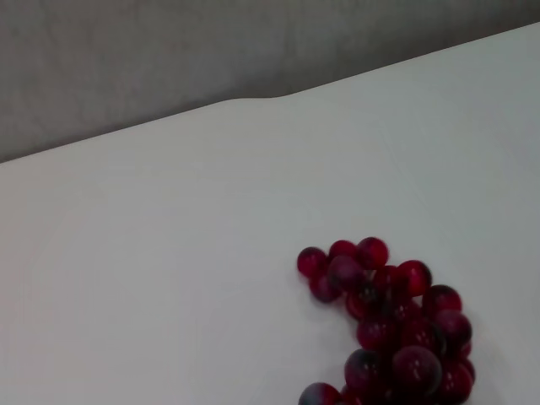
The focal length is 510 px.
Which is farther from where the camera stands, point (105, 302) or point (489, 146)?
point (489, 146)

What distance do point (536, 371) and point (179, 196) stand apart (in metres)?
0.281

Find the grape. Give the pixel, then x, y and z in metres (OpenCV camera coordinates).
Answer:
(396,321), at (0.069, 0.060, 0.267)

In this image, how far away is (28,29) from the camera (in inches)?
17.26

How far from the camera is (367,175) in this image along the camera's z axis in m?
0.400

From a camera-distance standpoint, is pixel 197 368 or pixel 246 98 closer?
pixel 197 368

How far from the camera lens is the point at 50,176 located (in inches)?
18.78

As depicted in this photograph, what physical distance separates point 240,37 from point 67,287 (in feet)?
0.925

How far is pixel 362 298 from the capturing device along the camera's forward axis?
0.928 feet

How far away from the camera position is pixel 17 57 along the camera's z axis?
44.9 centimetres

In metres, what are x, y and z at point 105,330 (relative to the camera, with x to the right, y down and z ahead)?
(-0.099, 0.078, 0.321)

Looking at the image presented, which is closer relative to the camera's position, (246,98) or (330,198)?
(330,198)

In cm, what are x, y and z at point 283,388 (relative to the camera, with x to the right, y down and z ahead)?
(1.0, 9.5, 26.8)

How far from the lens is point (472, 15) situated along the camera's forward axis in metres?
0.562

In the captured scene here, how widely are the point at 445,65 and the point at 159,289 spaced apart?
36.8 centimetres

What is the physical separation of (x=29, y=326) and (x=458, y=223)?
28.8 cm

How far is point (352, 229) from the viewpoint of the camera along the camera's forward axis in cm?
35.2

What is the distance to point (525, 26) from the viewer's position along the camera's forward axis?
0.560m
